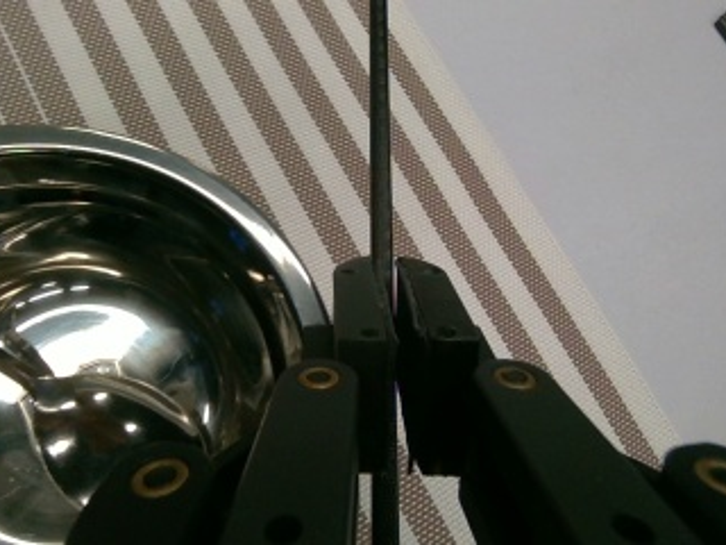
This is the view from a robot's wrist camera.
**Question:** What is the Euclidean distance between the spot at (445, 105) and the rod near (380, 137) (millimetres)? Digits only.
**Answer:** 115

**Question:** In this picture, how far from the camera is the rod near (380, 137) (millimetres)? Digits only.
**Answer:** 118

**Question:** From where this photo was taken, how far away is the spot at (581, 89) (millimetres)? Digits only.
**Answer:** 247

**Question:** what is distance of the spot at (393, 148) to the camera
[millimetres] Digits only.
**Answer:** 205

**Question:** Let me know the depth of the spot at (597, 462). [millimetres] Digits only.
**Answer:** 56

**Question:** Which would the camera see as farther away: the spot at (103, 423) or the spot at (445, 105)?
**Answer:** spot at (445, 105)

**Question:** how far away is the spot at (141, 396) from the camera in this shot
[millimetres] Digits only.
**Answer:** 128

